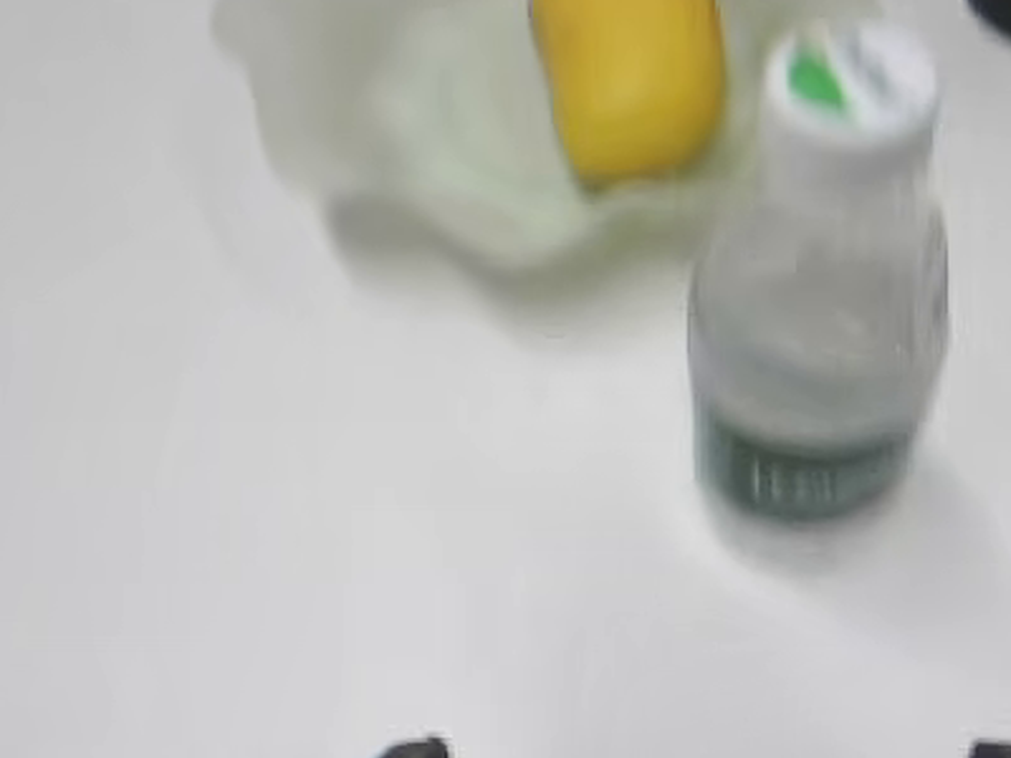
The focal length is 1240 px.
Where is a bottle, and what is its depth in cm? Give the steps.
Location: (825, 317)
Endpoints: (693, 270), (946, 270)
Apparent size = 946 - 693 = 253 px
True size ≈ 5.3 cm
Depth = focal length * true size / apparent size = 1240 * 5.3 / 253 = 26.0 cm
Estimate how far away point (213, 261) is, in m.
0.403
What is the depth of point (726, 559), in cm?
35.1
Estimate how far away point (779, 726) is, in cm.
32.9
